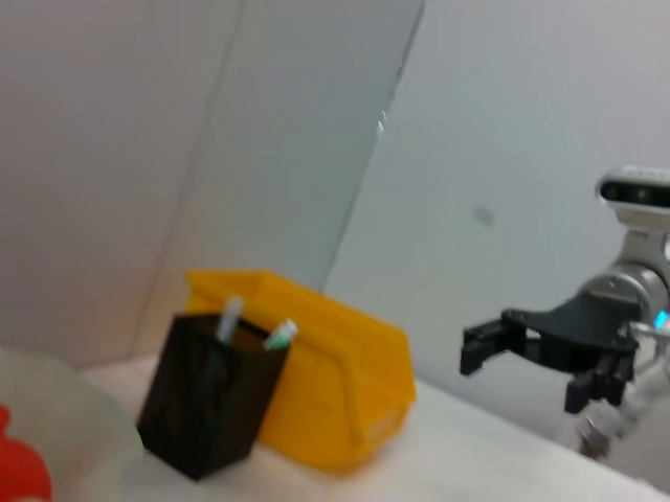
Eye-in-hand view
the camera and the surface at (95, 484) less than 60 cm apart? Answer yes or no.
yes
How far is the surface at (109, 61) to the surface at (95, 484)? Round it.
32 cm
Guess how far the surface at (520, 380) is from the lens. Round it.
91 cm
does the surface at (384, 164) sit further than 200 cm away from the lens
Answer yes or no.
no
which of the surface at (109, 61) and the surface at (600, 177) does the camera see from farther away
the surface at (600, 177)
